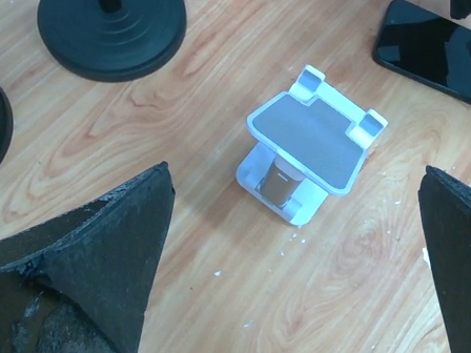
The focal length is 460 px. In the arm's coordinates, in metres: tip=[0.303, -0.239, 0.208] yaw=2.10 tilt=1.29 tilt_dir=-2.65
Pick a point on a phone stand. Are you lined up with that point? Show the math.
Phone stand: at (315, 132)
Where the gripper would land if it went straight down: (258, 250)
Gap right in the image ~ 0.025 m
Gap up in the image ~ 0.055 m
Image right, in the arm's axes = (cos(yaw), sin(yaw)) = (cos(2.10), sin(2.10)) = (-0.505, 0.863)
Image up, in the arm's axes = (-sin(yaw), cos(yaw)) = (-0.863, -0.505)
Move = gap right * image right + gap up * image up = 0.025 * (-0.505, 0.863) + 0.055 * (-0.863, -0.505) = (-0.060, -0.006) m
Goal = tip + move = (0.303, -0.239) + (-0.060, -0.006) = (0.243, -0.245) m
Distance to move = sqrt((-0.060)**2 + (-0.006)**2) = 0.060 m
Lined up (within 0.02 m)? 0.060 >= 0.02, so no
